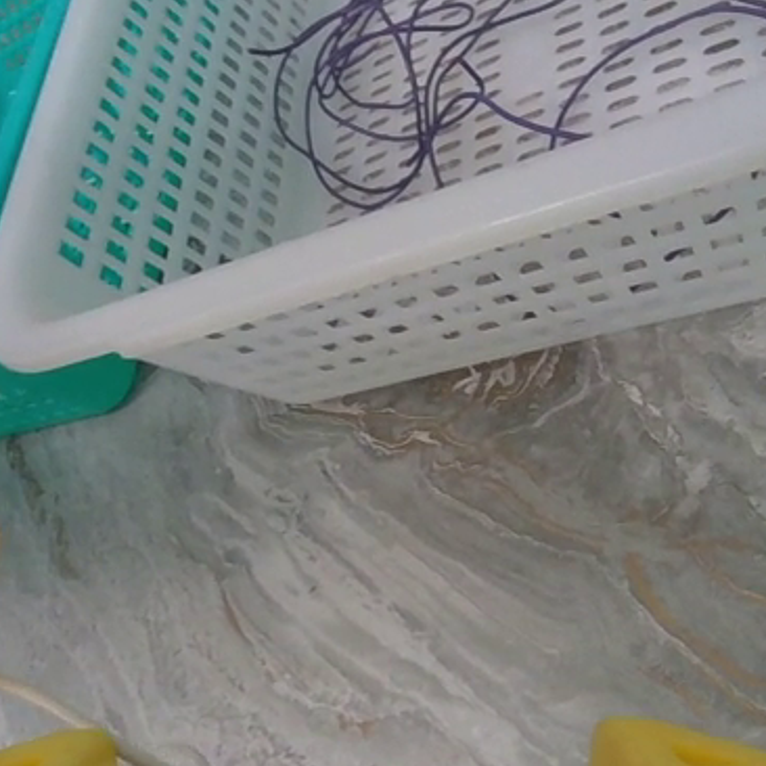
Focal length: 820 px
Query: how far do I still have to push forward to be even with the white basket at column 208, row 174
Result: 25 centimeters more.
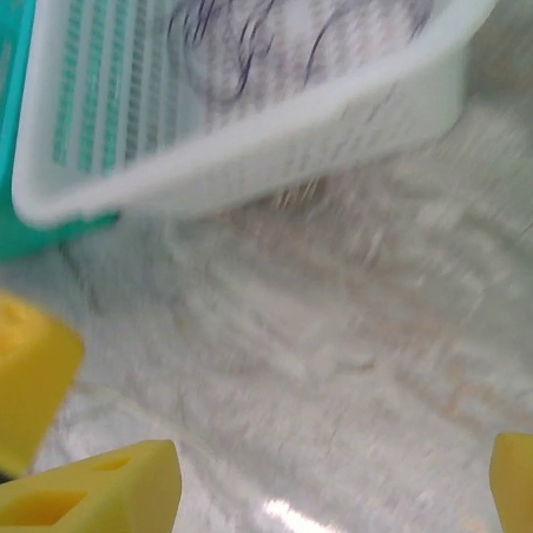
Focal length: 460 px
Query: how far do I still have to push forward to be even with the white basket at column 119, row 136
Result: 24 centimeters more.
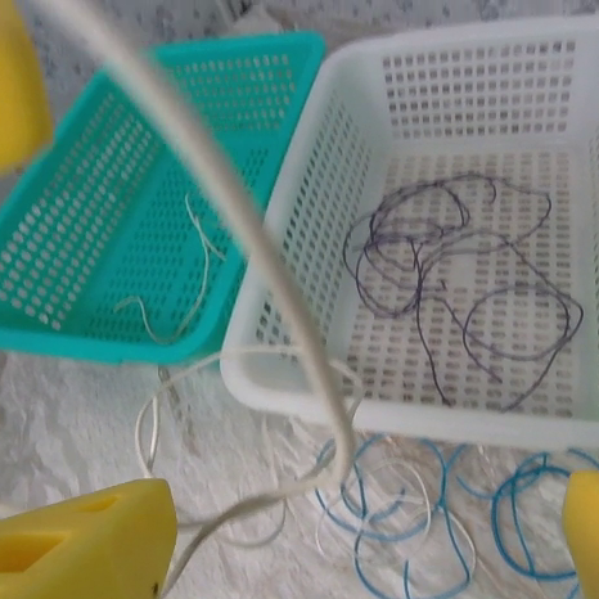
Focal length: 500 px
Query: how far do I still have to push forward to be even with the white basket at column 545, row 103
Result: 41 centimeters more.
